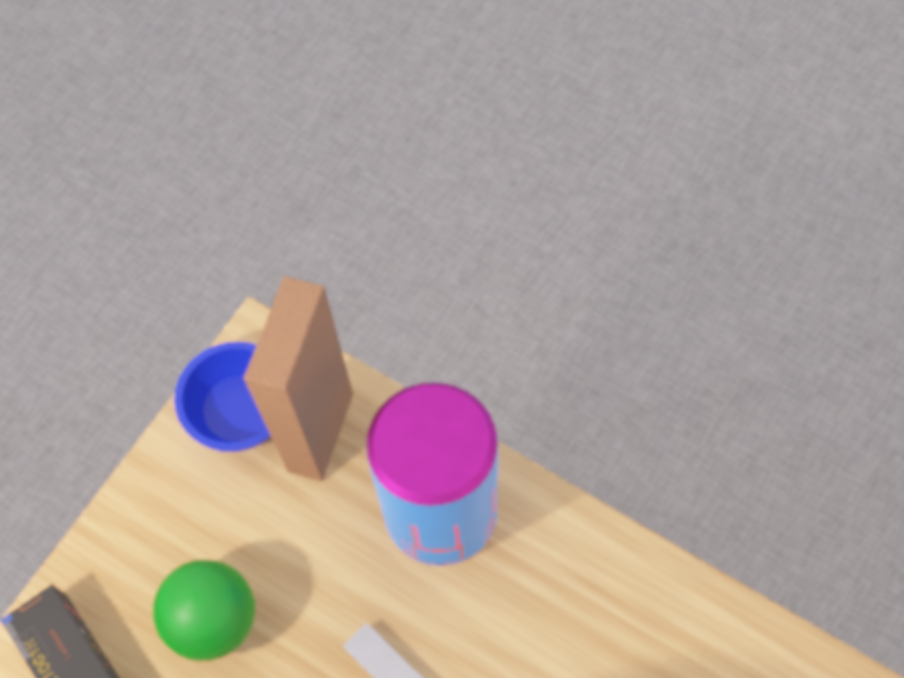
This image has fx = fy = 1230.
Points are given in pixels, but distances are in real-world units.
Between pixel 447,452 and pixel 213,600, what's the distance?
6 inches

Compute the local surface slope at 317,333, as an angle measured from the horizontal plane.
89°

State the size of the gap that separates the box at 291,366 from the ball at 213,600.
3 inches

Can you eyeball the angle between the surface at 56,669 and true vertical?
90°

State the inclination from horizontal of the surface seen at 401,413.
0°

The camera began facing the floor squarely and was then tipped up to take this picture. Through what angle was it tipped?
26°

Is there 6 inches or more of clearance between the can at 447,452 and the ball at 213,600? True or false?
false

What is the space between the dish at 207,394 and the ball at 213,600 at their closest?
3 inches

